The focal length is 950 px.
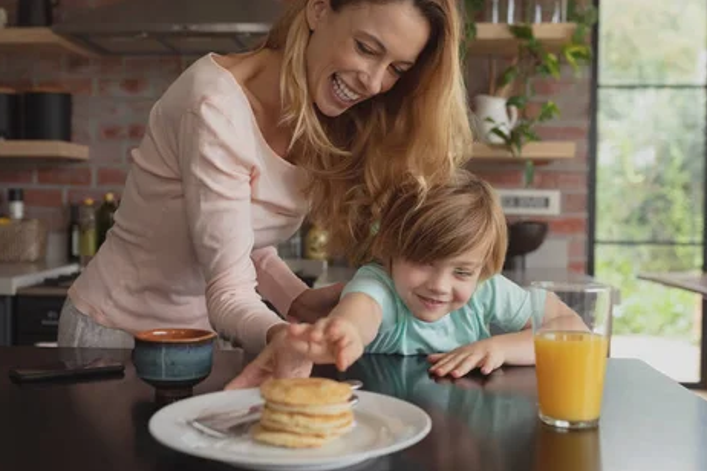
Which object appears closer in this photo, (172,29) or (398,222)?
(398,222)

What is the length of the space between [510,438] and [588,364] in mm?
142

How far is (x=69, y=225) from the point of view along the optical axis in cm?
361

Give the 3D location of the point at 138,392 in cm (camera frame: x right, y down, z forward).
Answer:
(-25, 18, 109)

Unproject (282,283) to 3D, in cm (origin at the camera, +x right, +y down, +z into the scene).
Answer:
(-12, 8, 164)

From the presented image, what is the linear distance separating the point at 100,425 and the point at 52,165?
2.92 metres

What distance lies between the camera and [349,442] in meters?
0.84

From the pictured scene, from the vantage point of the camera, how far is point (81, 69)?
3655mm

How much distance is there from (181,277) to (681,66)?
361 cm

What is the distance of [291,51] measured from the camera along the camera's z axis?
142cm

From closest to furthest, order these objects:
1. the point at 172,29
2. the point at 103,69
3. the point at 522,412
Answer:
1. the point at 522,412
2. the point at 172,29
3. the point at 103,69

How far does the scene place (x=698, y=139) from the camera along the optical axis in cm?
454

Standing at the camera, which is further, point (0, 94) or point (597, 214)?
point (597, 214)

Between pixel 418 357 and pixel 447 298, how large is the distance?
0.43 ft

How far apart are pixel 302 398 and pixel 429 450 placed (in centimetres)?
14

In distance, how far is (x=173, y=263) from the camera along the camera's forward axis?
1517mm

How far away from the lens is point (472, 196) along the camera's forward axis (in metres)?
1.52

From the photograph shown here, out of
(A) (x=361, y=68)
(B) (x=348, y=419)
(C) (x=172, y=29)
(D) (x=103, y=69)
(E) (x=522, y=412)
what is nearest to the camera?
(B) (x=348, y=419)

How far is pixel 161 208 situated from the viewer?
57.8 inches

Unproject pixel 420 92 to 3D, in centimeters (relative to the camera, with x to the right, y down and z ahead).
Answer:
(11, -23, 153)

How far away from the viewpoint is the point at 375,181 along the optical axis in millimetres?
1529

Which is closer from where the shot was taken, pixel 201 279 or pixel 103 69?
pixel 201 279

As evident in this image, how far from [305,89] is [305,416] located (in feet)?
2.36
